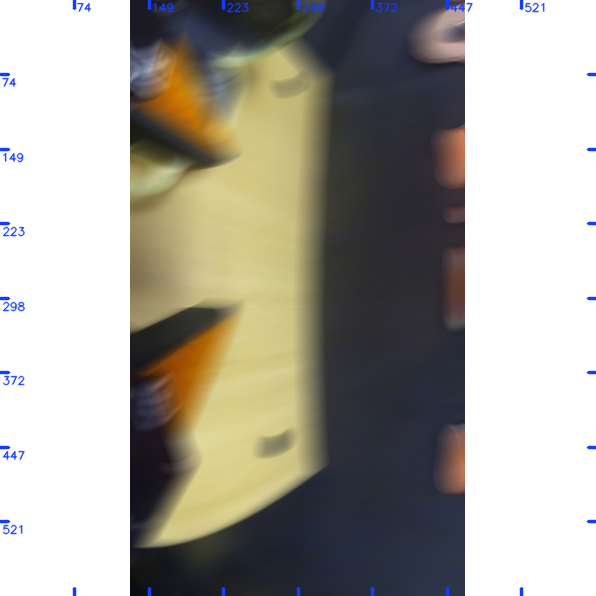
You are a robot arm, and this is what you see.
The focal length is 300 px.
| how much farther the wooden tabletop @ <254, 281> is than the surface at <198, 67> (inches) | 8 |
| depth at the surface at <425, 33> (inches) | 15 |
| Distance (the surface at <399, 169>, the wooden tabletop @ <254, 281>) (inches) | 15 |
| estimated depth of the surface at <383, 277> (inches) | 21 |
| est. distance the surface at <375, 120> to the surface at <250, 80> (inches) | 13 |
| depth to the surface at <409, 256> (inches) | 19 |
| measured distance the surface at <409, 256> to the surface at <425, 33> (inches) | 20 |
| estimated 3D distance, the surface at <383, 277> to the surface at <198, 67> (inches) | 21 |
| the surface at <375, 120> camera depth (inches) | 21 |
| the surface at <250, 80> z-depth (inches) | 19 |
